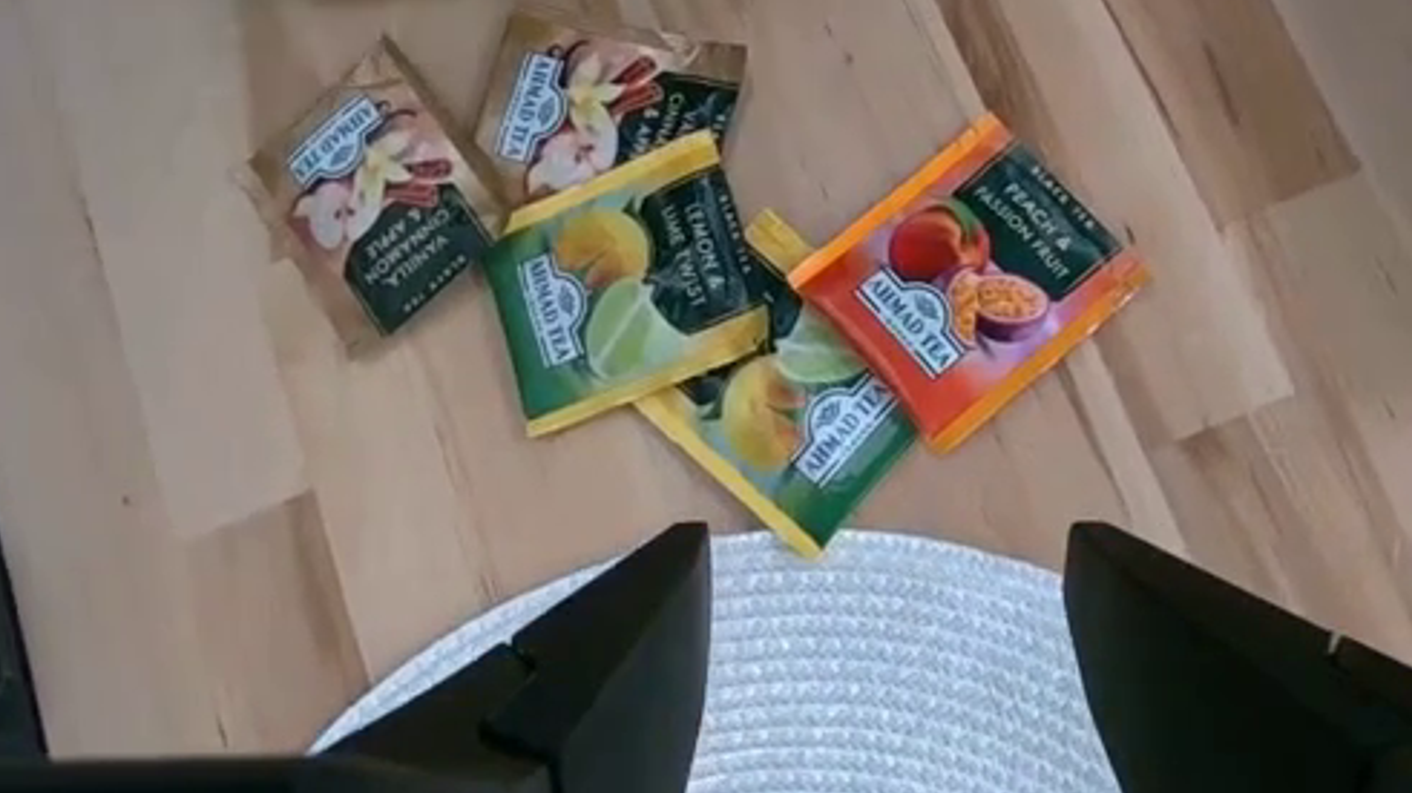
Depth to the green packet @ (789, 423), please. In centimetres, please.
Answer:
25.1 centimetres, roughly.
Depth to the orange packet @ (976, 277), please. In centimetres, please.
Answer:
25.3 centimetres, roughly.
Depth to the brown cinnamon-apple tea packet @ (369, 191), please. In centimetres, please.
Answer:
27.1 centimetres, roughly.
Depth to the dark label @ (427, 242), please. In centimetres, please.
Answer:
26.7 centimetres, roughly.
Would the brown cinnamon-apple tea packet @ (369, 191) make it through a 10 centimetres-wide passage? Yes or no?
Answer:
Yes
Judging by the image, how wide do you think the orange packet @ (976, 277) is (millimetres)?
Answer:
Approximately 73 millimetres.
